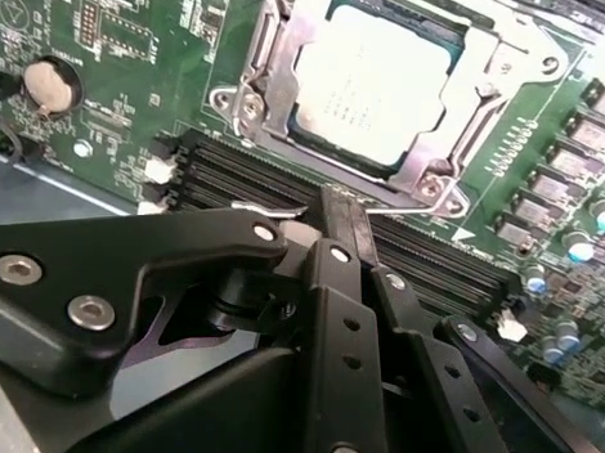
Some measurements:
Which one's nearer, the surface at (376,413) or the surface at (533,397)?
(A) the surface at (533,397)
(B) the surface at (376,413)
B
Identify the one closer to the camera: the surface at (487,104) or the surface at (180,443).
(A) the surface at (180,443)
(B) the surface at (487,104)
A
Estimate the distance from the camera to the surface at (77,80).
(A) 11.1 cm
(B) 20.1 cm
B
Give me the depth of the surface at (552,53).
(A) 7.6 cm
(B) 15.6 cm
B
